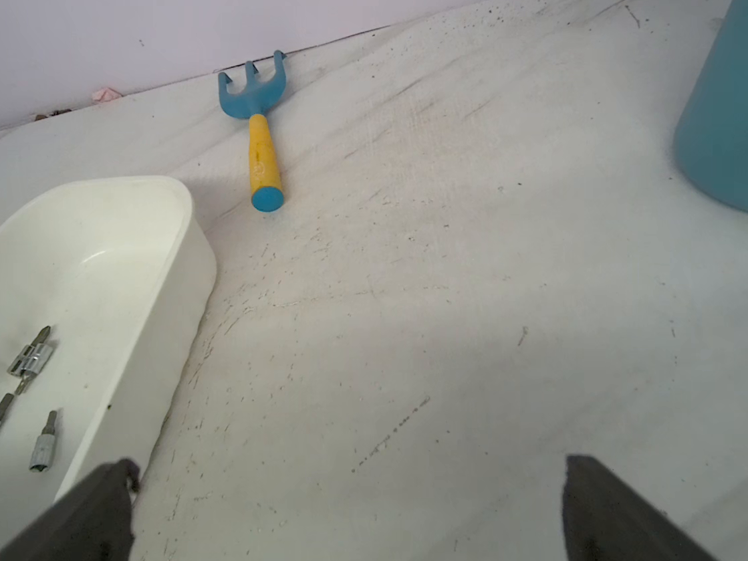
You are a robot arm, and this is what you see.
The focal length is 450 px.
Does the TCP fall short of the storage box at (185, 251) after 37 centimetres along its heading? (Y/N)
N.
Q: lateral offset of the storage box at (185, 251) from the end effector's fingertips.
Left: 9.8 centimetres.
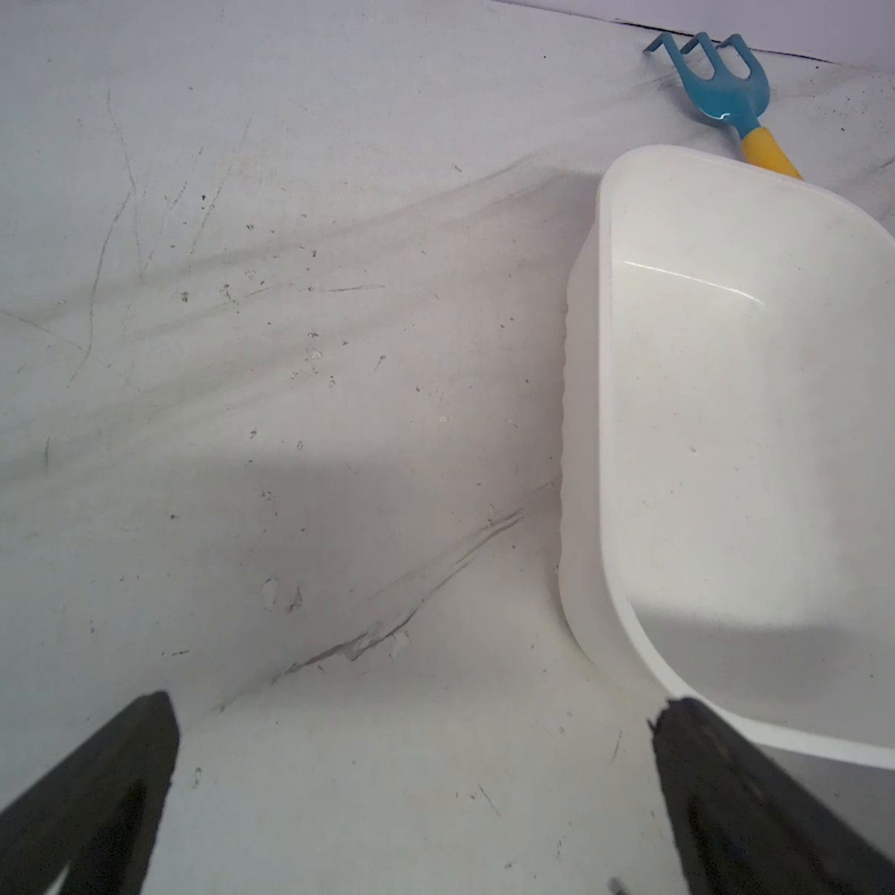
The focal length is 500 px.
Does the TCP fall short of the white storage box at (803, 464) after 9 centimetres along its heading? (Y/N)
Y.
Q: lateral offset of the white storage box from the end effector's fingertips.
Right: 20.1 centimetres.
